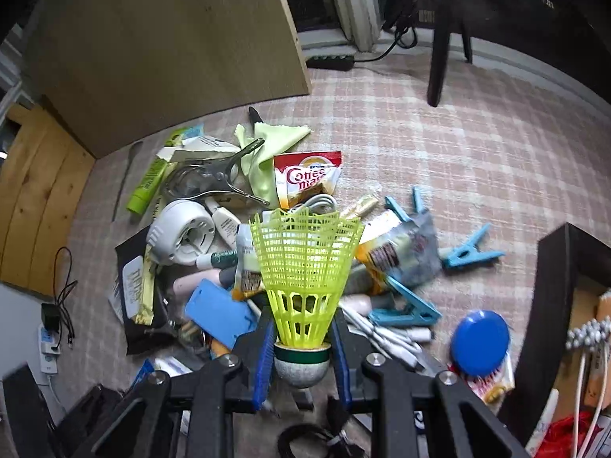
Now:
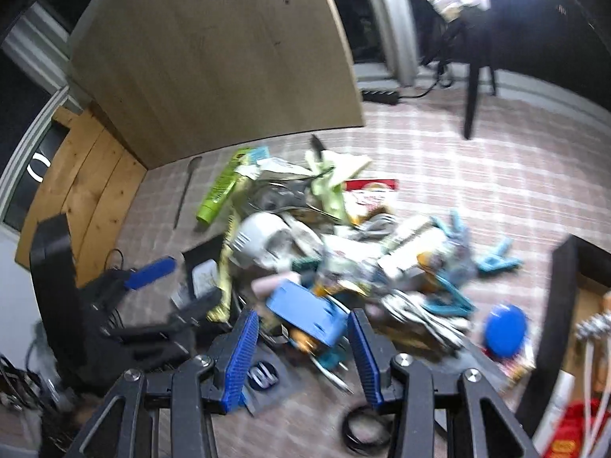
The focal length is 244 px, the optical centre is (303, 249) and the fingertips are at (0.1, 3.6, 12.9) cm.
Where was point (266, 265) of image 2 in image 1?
[186, 261]
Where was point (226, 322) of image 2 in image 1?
[150, 326]
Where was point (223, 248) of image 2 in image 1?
[147, 242]
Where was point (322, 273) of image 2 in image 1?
[240, 271]
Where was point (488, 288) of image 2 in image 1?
[457, 289]
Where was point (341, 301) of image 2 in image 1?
[260, 306]
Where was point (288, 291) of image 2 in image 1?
[204, 292]
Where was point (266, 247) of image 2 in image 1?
[182, 240]
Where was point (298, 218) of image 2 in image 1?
[222, 203]
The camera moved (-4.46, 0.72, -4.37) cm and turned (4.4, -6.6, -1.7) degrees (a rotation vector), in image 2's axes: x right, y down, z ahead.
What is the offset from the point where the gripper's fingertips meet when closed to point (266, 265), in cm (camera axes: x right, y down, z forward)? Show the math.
Same point in image 1: (186, 261)
Lens distortion: too large to triangulate
Estimated depth ~ 25.0 cm
Right of the camera = (x - centre x) * depth / focal length = (266 - 303) * 25.0 / 244 = -3.8 cm
Down from the camera = (y - centre y) * depth / focal length = (265 - 249) * 25.0 / 244 = 1.6 cm
Offset = (right, down, depth) - fingertips = (-3.8, 1.6, 25.0) - (0.1, 3.6, 12.9) = (-3.9, -2.0, 12.1) cm
Is that point where the fingertips would close? no
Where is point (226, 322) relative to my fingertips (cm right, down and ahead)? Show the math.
Same point in image 1: (150, 326)
Lens distortion: too large to triangulate
Estimated depth ~ 25.1 cm
Right of the camera ~ -8.5 cm
Down from the camera ~ 8.1 cm
Offset = (right, down, depth) - fingertips = (-8.5, 8.1, 25.1) - (0.1, 3.6, 12.9) = (-8.6, 4.5, 12.2) cm
Is that point where the fingertips would close? no
